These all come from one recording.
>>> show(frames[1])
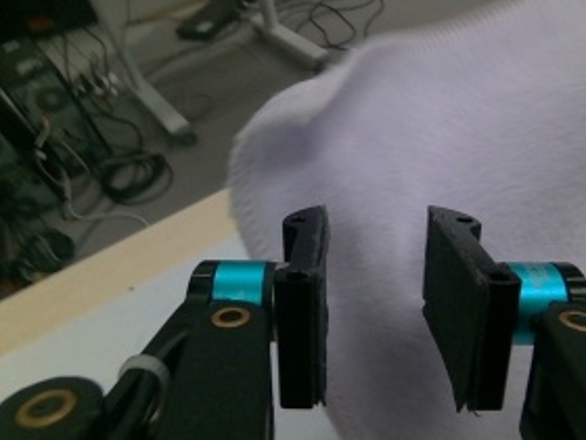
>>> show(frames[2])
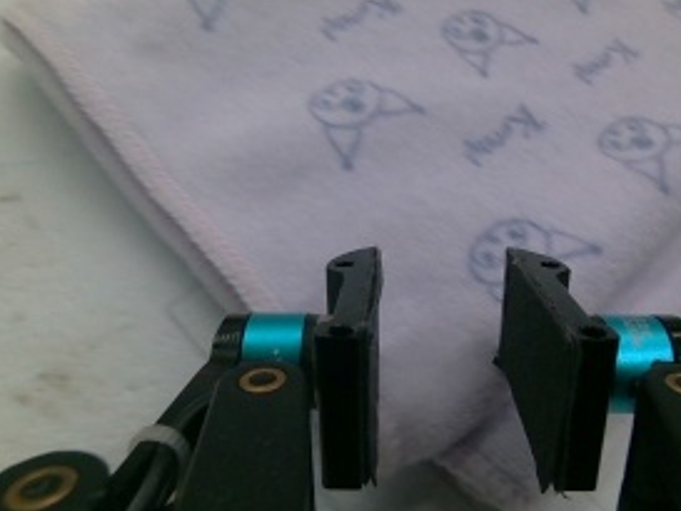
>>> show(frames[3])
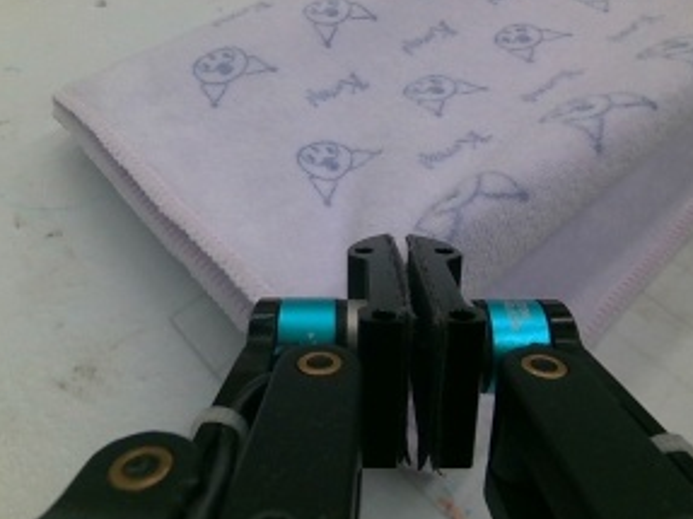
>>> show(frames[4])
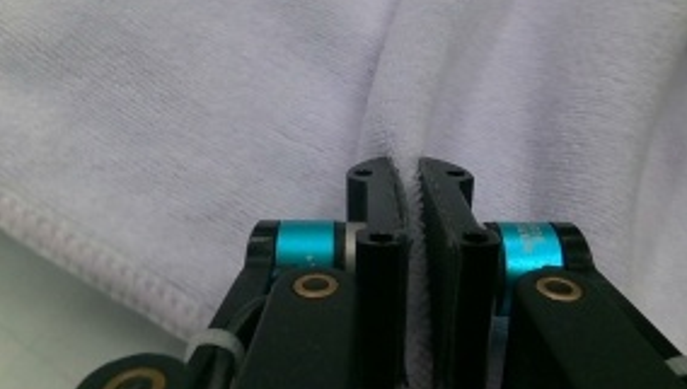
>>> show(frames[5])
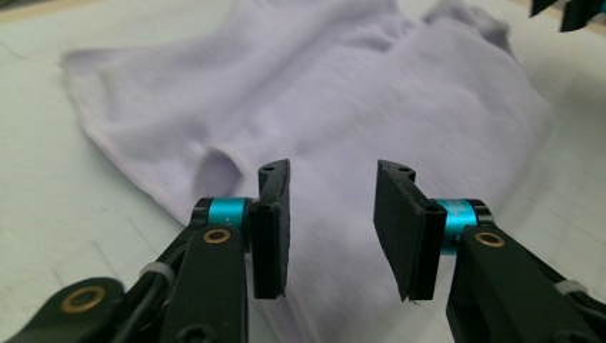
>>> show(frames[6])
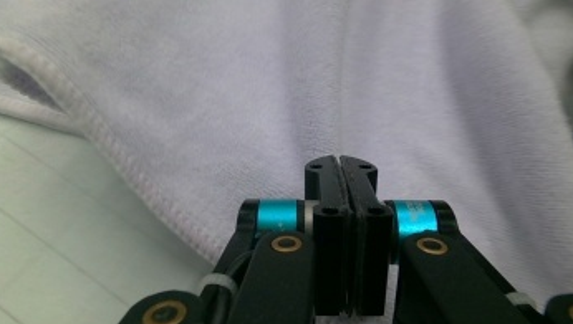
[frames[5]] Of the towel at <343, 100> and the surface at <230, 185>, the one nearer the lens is the surface at <230, 185>.
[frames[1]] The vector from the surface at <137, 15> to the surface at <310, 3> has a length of 0.81m.
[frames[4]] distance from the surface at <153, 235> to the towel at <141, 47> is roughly 0.05m
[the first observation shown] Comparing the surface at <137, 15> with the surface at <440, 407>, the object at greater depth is the surface at <137, 15>.
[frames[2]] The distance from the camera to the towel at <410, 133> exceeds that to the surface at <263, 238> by 0.03m.
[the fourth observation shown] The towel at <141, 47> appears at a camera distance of 0.12m.
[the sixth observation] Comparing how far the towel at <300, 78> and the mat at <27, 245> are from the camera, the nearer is the mat.
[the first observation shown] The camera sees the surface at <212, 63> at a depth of 1.92m.
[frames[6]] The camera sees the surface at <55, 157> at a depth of 0.13m.
